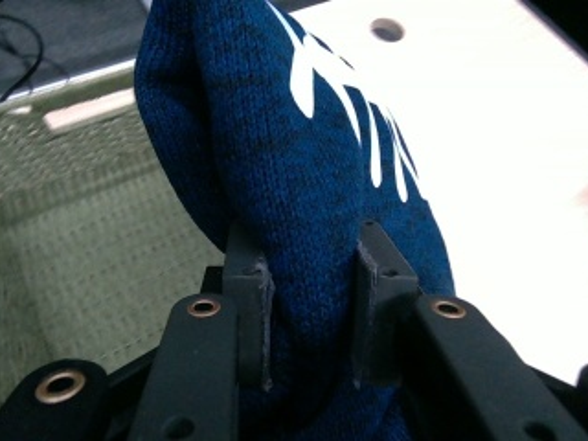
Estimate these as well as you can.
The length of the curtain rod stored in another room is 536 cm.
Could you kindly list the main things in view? In view are a dark blue piece of knitted fabric, black gripper jaws, a greenish woven-looking container or surface, a pale board with a hole, and a dark cable.
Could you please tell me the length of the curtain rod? The curtain rod is 536 cm long.
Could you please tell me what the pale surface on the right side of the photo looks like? It is a flat, very bright white or cream surface with a round hole near the top.
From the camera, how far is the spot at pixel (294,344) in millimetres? 88
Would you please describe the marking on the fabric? The fabric has a white printed design with several elongated, finger-like strokes.
